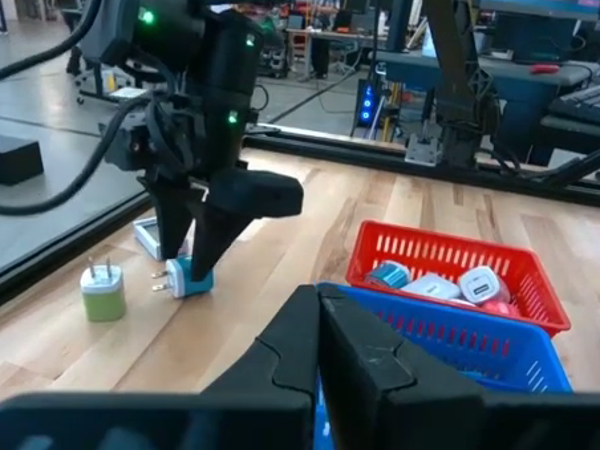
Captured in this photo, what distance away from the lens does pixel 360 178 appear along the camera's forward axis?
0.681 m

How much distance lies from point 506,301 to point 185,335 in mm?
262

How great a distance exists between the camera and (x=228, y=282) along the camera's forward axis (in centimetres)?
39.8

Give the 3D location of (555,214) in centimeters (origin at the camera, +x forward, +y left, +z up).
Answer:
(62.2, -36.0, 1.5)

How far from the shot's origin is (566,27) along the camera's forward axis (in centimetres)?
112.9

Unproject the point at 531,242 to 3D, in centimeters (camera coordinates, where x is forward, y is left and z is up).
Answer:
(53.7, -28.2, -2.1)

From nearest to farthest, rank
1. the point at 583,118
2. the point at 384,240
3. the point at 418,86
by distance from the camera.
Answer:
the point at 384,240
the point at 583,118
the point at 418,86

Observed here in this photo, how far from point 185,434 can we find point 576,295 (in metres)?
0.495

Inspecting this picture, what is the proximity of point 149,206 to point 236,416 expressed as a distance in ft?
1.696

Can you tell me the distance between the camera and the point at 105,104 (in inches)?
164.19

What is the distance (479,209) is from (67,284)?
1.718 feet

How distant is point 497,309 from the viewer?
341 mm

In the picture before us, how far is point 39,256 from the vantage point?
0.376 meters

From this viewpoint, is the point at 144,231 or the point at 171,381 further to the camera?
the point at 144,231

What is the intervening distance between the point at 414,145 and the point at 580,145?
40.0 centimetres

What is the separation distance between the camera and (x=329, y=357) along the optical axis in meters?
0.086

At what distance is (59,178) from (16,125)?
131.5 cm

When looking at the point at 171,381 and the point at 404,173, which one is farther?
the point at 404,173

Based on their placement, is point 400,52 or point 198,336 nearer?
point 198,336

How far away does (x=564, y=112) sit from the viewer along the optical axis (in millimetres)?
909

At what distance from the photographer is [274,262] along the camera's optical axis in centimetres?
43.8

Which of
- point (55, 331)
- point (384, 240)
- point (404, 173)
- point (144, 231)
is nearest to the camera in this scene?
point (55, 331)

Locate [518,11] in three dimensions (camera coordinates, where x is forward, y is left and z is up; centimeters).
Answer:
(105.3, -52.3, 51.4)
